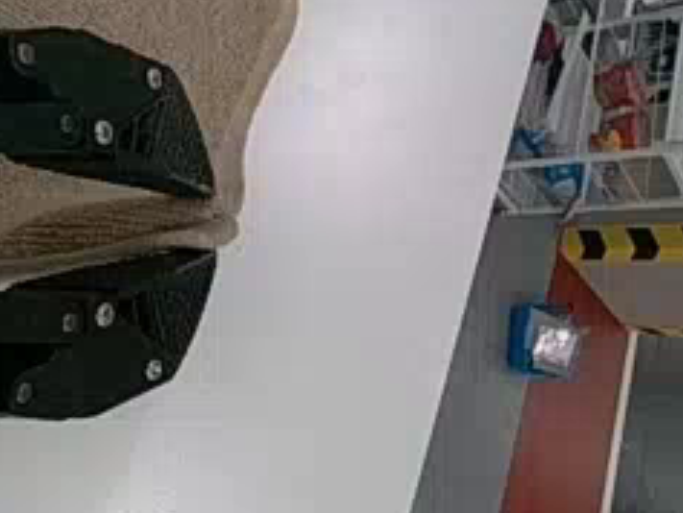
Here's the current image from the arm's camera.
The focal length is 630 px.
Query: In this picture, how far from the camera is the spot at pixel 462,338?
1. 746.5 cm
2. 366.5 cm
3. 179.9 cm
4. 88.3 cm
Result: 3.
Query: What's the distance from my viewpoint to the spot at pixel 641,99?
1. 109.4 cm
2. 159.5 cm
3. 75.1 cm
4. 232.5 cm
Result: 2.
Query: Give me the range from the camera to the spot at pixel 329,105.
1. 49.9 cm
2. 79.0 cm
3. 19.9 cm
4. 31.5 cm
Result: 4.
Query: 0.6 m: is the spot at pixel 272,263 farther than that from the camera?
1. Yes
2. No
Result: 2.
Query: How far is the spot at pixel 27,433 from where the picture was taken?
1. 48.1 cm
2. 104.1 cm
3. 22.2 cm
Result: 3.
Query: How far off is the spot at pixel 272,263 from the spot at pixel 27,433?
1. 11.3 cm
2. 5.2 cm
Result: 1.
